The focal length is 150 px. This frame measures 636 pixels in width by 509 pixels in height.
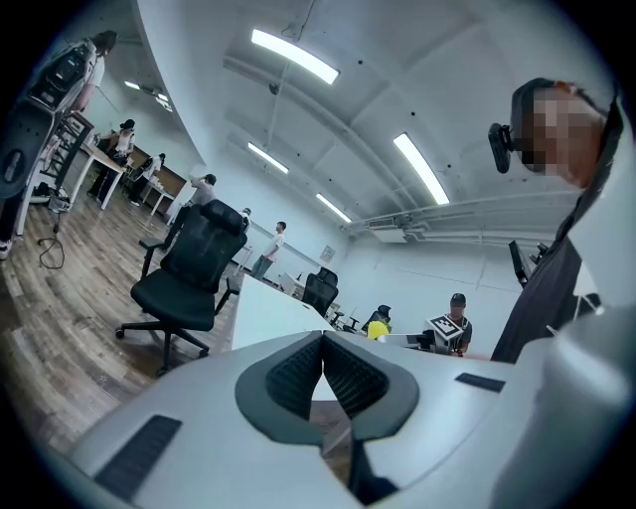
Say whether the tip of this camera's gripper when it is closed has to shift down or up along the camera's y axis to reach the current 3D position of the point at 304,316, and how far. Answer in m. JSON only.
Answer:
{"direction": "down", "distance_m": 0.301}

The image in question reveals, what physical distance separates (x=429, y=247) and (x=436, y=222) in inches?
22.84

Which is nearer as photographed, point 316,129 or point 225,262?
point 225,262

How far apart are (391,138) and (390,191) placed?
3.535ft

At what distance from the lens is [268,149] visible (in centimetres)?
327.6

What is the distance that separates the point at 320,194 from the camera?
366.8cm

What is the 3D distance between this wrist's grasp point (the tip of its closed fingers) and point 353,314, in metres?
4.07

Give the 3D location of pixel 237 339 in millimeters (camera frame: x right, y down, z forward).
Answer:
(-205, 202, 311)

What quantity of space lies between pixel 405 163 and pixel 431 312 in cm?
283.1

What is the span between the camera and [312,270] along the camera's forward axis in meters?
5.30

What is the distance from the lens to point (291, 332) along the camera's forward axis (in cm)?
54.4

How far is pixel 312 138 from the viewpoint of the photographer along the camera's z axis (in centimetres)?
284.1

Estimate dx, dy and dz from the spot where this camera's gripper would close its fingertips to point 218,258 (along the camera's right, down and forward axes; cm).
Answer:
(-81.2, -3.4, 92.7)

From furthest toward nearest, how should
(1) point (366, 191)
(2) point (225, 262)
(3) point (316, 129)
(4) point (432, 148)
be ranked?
(1) point (366, 191)
(3) point (316, 129)
(4) point (432, 148)
(2) point (225, 262)

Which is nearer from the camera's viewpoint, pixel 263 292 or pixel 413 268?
pixel 263 292

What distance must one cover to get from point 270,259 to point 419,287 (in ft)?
10.99

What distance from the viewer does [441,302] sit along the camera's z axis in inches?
87.56

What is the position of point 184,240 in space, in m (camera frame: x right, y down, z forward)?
(-1.002, -0.120, 0.873)

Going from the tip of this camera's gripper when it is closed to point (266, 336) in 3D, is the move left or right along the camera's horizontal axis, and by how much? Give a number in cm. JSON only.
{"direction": "left", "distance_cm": 17.5}

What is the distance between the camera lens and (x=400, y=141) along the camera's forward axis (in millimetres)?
1422

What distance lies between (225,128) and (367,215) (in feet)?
16.65

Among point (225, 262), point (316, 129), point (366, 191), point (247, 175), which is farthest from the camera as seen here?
point (247, 175)

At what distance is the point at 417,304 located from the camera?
102.08 inches

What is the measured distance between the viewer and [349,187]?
3803 millimetres

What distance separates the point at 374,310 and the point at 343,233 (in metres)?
3.17

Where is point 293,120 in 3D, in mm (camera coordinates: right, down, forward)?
(-595, -2913, 2548)
